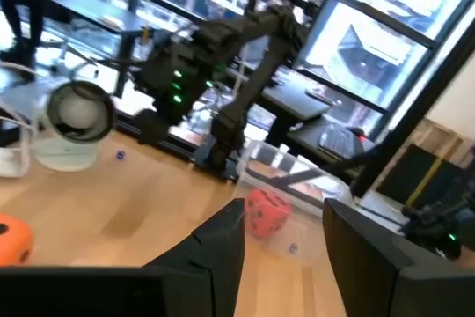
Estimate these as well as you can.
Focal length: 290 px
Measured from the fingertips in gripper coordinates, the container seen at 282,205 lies 4.1 cm right, 20.9 cm down and 38.8 cm forward.
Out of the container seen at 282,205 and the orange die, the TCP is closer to the orange die.
